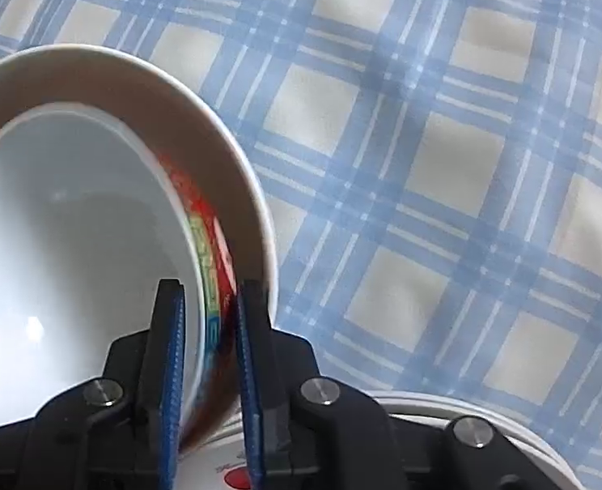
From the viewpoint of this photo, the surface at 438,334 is 16.7 centimetres away.
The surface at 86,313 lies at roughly 15.1 centimetres from the camera.
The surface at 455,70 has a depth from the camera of 17.1 centimetres.
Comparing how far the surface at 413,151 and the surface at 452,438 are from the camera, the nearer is the surface at 452,438.
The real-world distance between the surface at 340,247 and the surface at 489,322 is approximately 6.0 centimetres.
